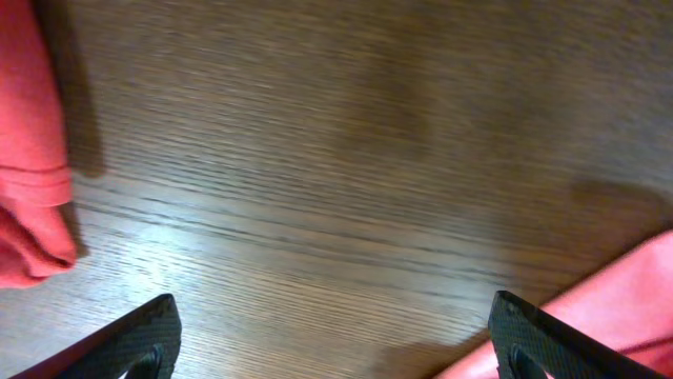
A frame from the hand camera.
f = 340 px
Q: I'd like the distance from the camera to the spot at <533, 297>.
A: 138 mm
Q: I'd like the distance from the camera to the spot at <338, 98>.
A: 119 mm
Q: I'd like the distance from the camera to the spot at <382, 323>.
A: 153 mm
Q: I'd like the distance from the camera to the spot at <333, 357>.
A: 165 mm
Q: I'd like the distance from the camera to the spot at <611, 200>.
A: 120 mm
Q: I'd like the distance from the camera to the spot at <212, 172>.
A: 136 mm
